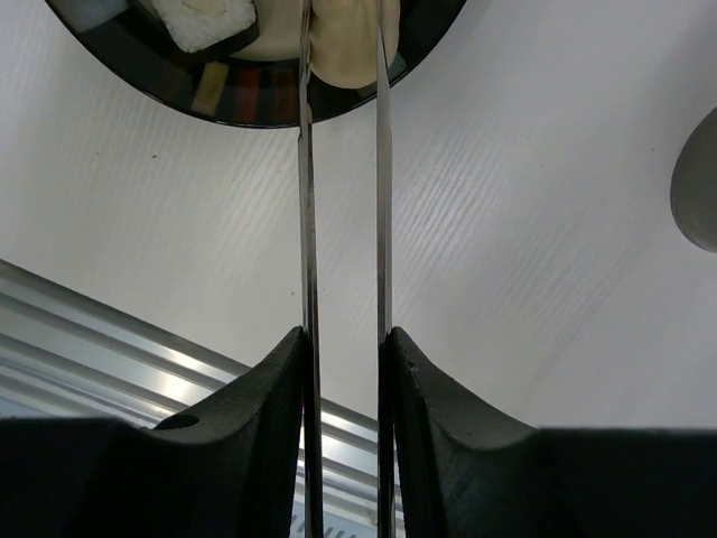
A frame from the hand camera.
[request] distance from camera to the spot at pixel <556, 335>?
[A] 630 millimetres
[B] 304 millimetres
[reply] [B]
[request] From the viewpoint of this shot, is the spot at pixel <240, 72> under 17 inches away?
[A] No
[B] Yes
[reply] [B]
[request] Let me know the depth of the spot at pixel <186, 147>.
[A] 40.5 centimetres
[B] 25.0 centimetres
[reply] [B]
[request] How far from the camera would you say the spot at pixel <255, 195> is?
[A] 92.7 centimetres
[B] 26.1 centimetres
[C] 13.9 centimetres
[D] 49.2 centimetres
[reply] [B]
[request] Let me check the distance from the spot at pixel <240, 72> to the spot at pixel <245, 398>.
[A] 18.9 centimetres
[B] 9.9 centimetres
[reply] [A]
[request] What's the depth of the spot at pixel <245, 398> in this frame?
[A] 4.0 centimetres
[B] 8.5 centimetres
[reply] [B]
